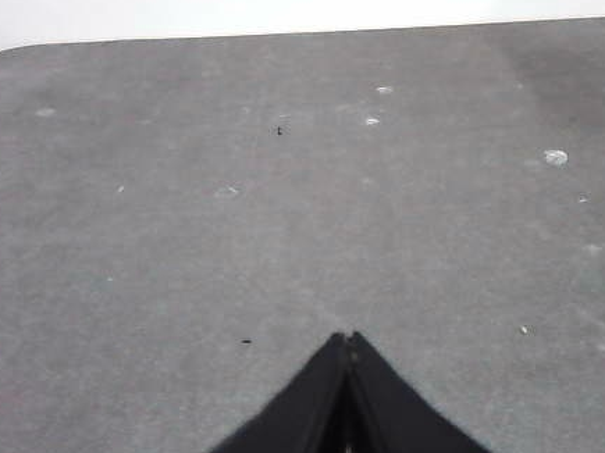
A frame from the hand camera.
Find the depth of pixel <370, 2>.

0.726 metres.

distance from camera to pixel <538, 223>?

0.371 metres.

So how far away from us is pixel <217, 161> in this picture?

0.472 metres.

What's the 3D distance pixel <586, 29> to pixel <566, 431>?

0.561 metres.

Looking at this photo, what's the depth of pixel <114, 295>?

0.347 metres.

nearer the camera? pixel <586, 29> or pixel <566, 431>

Pixel <566, 431>.

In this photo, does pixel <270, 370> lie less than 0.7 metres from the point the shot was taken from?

Yep.

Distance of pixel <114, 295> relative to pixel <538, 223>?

0.246 metres.

